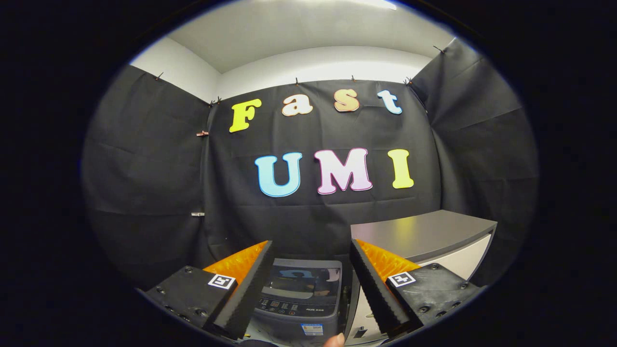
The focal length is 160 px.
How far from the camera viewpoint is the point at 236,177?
100.6cm

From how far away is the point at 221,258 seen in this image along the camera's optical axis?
0.907 m

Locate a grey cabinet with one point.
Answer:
[423, 233]

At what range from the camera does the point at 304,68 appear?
1.167 m

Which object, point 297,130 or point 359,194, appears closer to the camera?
point 359,194

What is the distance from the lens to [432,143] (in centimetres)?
89.7

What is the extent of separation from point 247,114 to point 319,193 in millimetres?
899

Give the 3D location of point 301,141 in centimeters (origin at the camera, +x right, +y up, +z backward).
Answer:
(-7.1, 29.0, -101.7)

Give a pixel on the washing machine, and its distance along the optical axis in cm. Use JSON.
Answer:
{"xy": [301, 293], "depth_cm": 31.8}

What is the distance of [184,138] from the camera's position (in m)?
0.845

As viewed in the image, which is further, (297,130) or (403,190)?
(297,130)

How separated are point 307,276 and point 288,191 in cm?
60.5

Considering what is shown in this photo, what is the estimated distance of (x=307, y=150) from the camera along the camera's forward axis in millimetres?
1005

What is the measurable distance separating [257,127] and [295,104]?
0.355 m

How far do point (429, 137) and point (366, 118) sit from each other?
0.520 metres

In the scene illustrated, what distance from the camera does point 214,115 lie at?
3.613 feet

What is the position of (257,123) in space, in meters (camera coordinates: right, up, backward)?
(-0.408, 0.483, -1.060)

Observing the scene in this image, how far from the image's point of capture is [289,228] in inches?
36.96
